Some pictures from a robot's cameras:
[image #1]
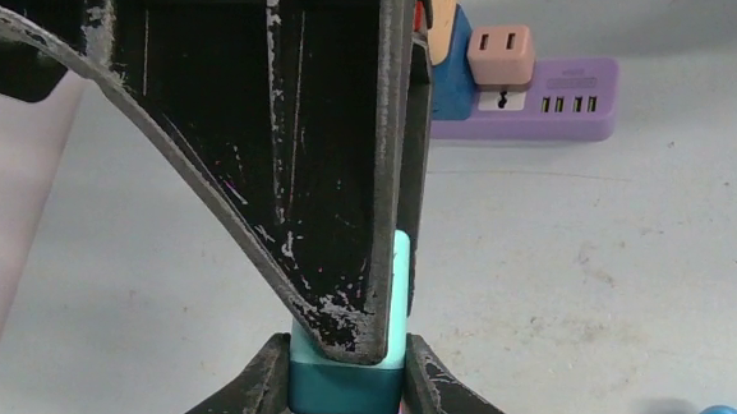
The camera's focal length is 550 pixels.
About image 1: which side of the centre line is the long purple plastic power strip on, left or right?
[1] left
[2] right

2

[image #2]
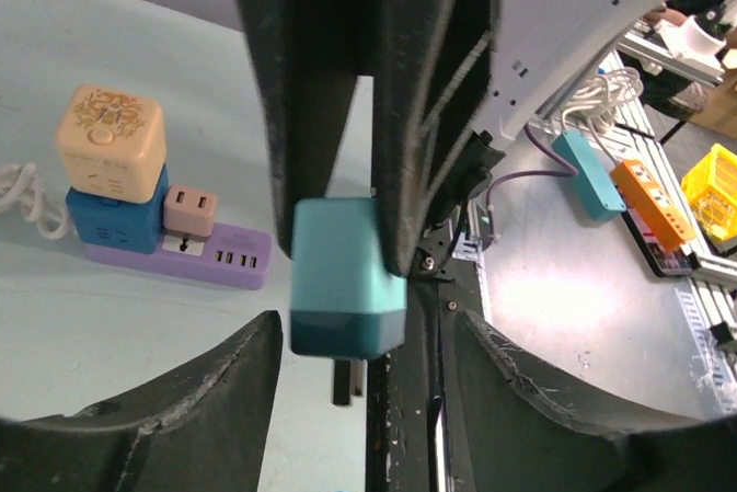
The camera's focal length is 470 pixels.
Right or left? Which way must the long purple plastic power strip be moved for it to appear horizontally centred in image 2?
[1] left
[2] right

2

